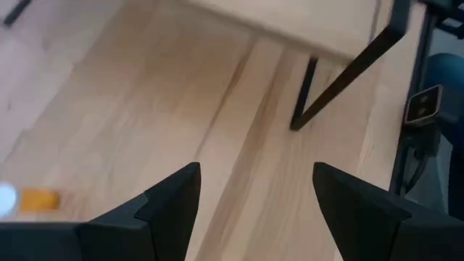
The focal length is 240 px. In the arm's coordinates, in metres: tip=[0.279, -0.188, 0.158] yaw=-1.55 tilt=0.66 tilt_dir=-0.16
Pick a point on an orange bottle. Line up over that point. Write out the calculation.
Orange bottle: pixel (32, 199)
Going straight down, the gripper lands at: (223, 192)
Offset right in the image ≈ -0.177 m
Offset up in the image ≈ -0.009 m
Image right, in the arm's axes = (cos(yaw), sin(yaw)) = (cos(-1.55), sin(-1.55)) = (0.021, -1.000)
Image up, in the arm's axes = (-sin(yaw), cos(yaw)) = (1.000, 0.021)
Move = offset right · image right + offset up · image up = -0.177 · (0.021, -1.000) + (-0.009) · (1.000, 0.021) = (-0.013, 0.177) m
New position = tip + move = (0.279, -0.188) + (-0.013, 0.177) = (0.266, -0.011) m
Distance to move = √((-0.013)² + 0.177²) = 0.177 m
Already lined up (within 0.02 m)? 0.177 ≥ 0.02, so no
